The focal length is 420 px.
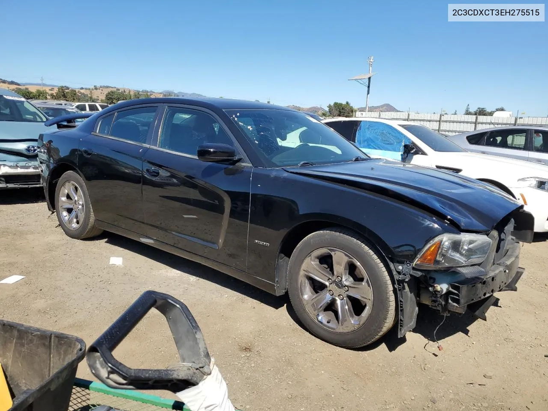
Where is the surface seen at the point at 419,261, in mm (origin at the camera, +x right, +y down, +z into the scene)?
(860, 328, 2473)

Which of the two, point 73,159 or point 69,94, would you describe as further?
point 69,94

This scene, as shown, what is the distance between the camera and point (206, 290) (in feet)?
12.4

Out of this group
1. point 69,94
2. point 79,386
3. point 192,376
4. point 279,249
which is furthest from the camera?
point 69,94

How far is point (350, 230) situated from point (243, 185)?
2.99ft

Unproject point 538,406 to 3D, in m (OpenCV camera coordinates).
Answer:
(1.52, 1.15, 2.40)

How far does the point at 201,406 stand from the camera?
4.19ft

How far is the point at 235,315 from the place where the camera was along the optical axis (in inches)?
131

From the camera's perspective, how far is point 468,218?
2.61m

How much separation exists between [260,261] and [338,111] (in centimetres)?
4450

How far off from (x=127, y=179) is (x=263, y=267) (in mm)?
1737

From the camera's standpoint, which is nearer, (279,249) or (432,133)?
(279,249)

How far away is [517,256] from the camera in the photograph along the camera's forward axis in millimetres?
3068

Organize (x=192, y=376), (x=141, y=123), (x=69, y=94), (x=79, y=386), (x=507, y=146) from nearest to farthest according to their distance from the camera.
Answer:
(x=192, y=376), (x=79, y=386), (x=141, y=123), (x=507, y=146), (x=69, y=94)

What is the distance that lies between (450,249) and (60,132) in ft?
14.7

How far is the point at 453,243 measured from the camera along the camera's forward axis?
8.11ft

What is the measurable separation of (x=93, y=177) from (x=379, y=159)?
9.67 ft

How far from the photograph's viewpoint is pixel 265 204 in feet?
10.1

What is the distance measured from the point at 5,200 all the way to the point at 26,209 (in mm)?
882

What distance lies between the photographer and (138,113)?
14.0 feet

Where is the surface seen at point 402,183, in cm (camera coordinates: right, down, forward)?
(89, -15, 291)

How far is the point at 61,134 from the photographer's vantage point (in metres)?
4.87

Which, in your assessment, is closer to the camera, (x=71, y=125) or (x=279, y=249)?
(x=279, y=249)
